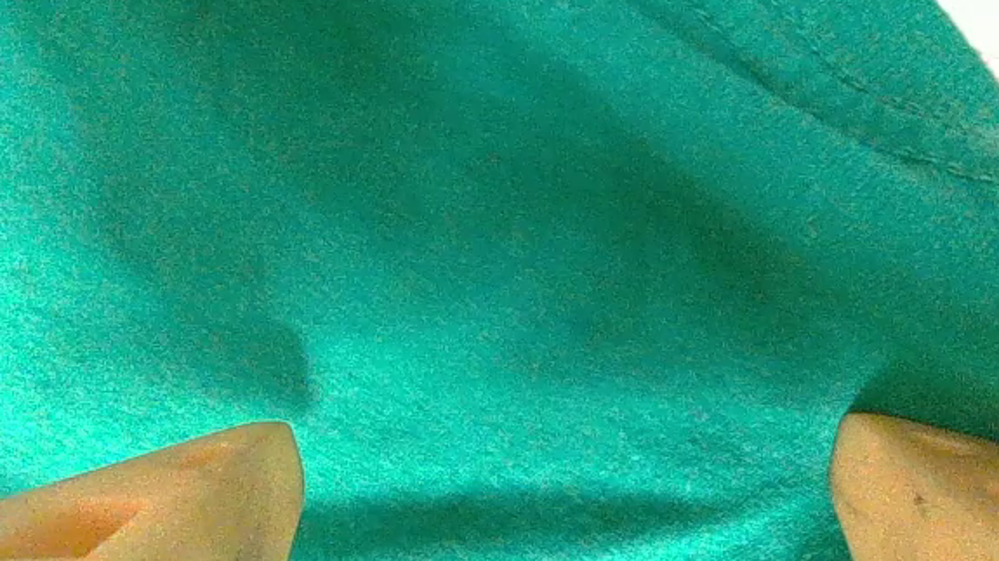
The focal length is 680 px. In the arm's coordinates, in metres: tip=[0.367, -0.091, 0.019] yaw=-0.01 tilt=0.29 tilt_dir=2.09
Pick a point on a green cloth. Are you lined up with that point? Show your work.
Green cloth: at (523, 136)
Spot straight below the gripper: (572, 439)
Offset right in the image ≈ -0.005 m
Offset up in the image ≈ 0.043 m
Image right, in the arm's axes = (cos(yaw), sin(yaw)) = (cos(-0.01), sin(-0.01)) = (1.000, -0.010)
Image up, in the arm's axes = (-sin(yaw), cos(yaw)) = (0.010, 1.000)
Move = offset right × image right + offset up × image up = -0.005 × (1.000, -0.010) + 0.043 × (0.010, 1.000) = (-0.005, 0.043) m
New position = tip + move = (0.367, -0.091) + (-0.005, 0.043) = (0.362, -0.048) m
Distance to move = √((-0.005)² + 0.043²) = 0.043 m
Lined up (within 0.02 m)? 0.043 ≥ 0.02, so no
